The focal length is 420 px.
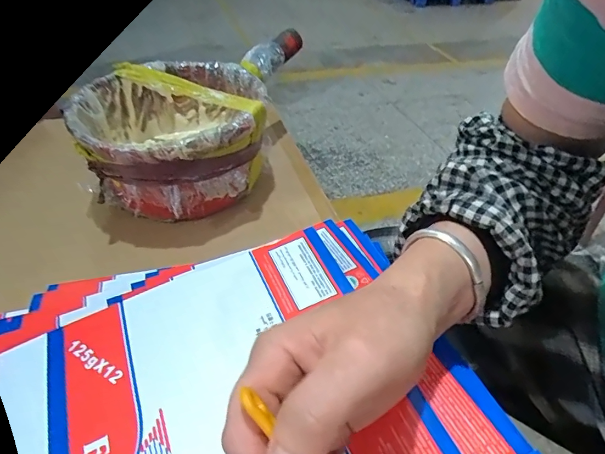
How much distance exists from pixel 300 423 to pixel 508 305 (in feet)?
0.562

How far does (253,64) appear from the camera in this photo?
50.5 cm

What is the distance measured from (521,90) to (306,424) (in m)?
0.241

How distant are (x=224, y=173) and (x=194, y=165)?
3.7cm

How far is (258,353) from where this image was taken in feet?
0.597

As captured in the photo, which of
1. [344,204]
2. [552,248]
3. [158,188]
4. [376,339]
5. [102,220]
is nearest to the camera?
[376,339]

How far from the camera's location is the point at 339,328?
17.5 cm

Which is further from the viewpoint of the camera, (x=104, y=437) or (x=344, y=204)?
(x=344, y=204)

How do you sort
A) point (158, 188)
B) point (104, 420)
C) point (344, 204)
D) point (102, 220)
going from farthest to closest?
point (344, 204)
point (102, 220)
point (158, 188)
point (104, 420)

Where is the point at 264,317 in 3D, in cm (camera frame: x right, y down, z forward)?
(-2.5, 6.1, 28.1)

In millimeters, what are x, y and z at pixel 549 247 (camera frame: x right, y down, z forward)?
(168, 14, 284)

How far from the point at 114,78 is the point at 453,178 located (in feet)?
1.230

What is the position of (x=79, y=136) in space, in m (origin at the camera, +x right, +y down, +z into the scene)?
(-0.196, -0.080, 0.368)

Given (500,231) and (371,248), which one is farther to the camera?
(371,248)

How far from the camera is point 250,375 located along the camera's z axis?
17.5cm

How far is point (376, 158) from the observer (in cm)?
205.3

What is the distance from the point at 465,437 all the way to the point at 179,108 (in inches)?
17.67

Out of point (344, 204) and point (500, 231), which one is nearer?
point (500, 231)

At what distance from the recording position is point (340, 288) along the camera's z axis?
29.2 centimetres

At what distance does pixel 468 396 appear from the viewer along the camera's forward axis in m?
0.257

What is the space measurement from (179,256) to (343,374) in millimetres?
281

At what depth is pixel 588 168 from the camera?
28.2 cm

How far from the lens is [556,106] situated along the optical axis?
248 mm
